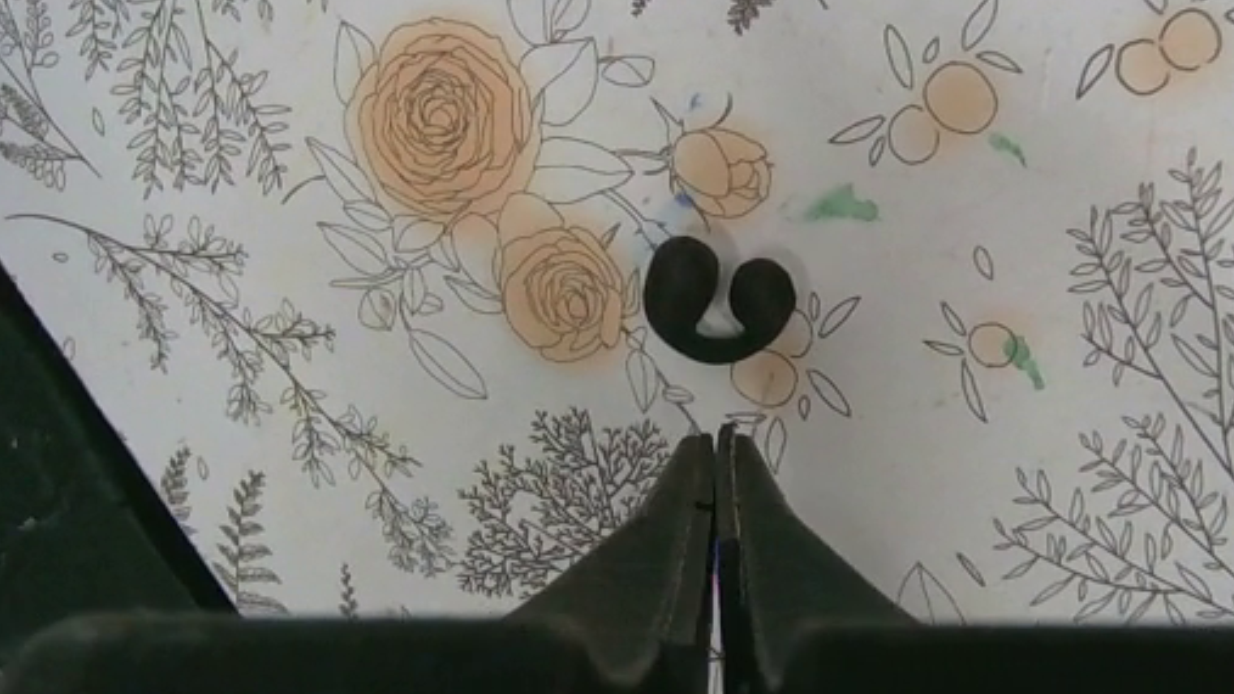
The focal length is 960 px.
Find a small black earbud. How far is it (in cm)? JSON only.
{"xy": [685, 266], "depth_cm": 17.4}
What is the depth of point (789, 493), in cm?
18.3
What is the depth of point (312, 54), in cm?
19.1
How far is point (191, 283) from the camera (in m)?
0.209
